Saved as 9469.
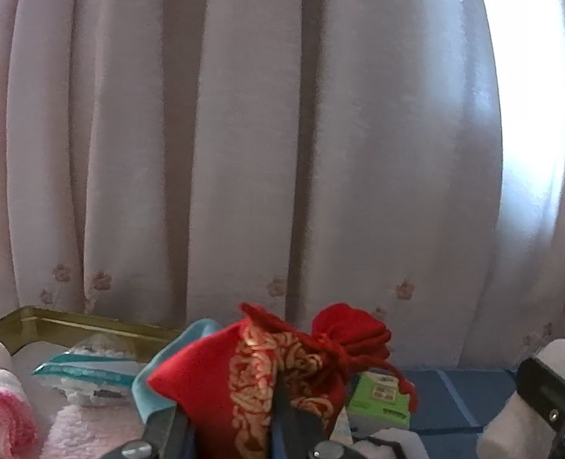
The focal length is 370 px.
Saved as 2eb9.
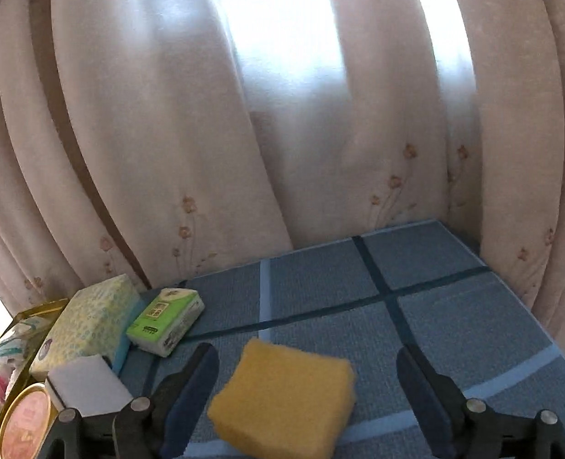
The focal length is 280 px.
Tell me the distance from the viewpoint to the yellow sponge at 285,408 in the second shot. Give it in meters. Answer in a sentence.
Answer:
Looking through the camera, the yellow sponge at 285,408 in the second shot is about 0.110 metres away.
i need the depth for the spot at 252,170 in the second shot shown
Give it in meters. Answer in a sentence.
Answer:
Seen from the camera, the spot at 252,170 in the second shot shown lies at a depth of 0.269 metres.
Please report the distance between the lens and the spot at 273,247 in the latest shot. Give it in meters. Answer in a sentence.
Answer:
Looking through the camera, the spot at 273,247 in the latest shot is about 0.316 metres away.
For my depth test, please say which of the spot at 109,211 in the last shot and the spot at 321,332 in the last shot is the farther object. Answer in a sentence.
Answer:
Of the pair the spot at 109,211 in the last shot and the spot at 321,332 in the last shot, the one farther out is the spot at 109,211 in the last shot.
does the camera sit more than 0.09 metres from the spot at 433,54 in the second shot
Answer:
yes
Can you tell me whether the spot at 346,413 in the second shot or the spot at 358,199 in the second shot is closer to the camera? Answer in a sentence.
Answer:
Of the spot at 346,413 in the second shot and the spot at 358,199 in the second shot, the camera is closer to the spot at 346,413 in the second shot.
